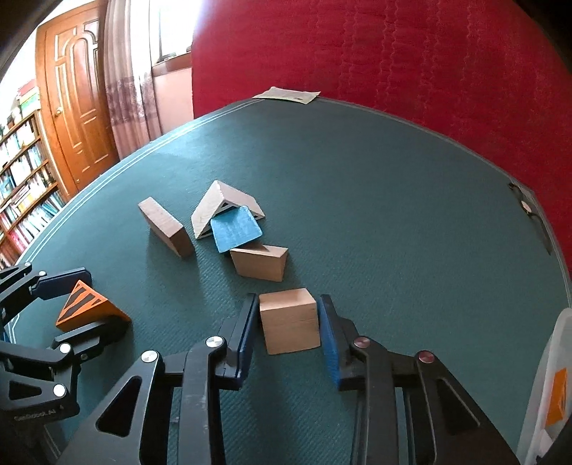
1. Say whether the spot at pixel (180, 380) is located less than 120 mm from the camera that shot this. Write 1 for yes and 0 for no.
1
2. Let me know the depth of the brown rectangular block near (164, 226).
About 0.132 m.
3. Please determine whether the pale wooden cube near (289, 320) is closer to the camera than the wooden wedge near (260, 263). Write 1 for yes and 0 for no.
1
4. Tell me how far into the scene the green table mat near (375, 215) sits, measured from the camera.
About 0.183 m.
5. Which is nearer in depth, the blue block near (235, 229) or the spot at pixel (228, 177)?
The blue block near (235, 229).
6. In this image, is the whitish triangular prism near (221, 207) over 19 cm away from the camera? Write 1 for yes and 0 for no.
0
